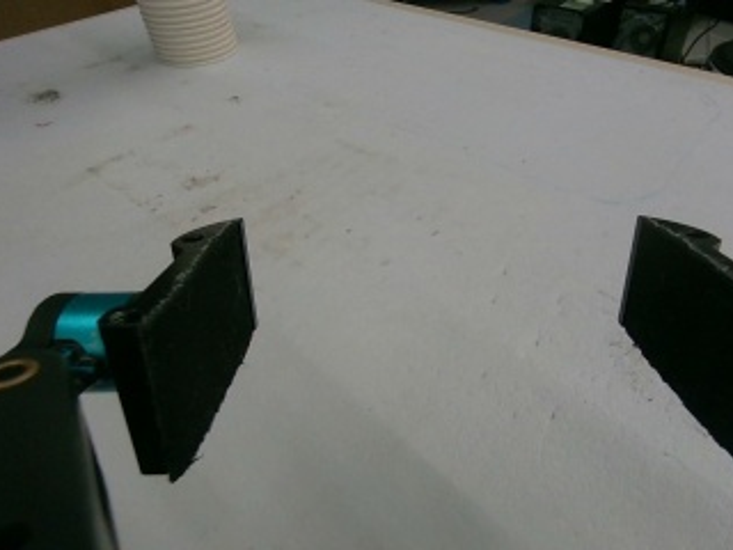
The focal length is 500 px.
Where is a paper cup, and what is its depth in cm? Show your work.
Location: (186, 24)
Opposite edges: (150, 33), (234, 33)
Apparent span = 234 - 150 = 84 px
Real span: about 6.9 cm
Depth = focal length * real span / apparent span = 500 * 6.9 / 84 = 41.1 cm
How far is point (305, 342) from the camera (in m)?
0.204
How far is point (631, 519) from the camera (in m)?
0.151
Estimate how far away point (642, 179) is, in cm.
28.2
